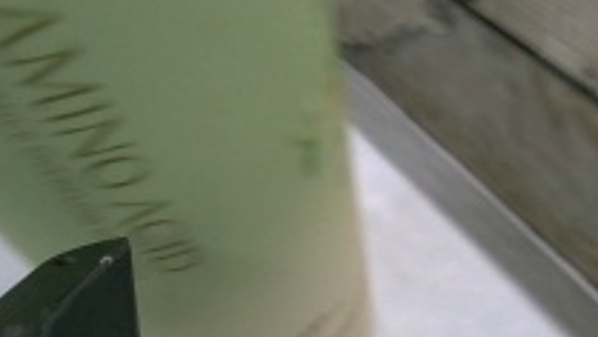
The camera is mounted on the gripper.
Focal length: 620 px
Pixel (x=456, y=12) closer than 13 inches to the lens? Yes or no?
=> yes
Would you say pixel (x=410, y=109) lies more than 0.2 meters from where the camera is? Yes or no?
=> yes
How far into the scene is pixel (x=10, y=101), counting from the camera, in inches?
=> 3.1 inches, roughly.
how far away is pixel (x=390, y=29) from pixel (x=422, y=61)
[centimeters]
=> roughly 1.9 centimeters
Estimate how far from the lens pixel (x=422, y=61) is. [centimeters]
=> Somewhere near 22.8 centimeters.
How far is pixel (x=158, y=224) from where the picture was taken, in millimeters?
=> Roughly 91 millimeters from the viewpoint.
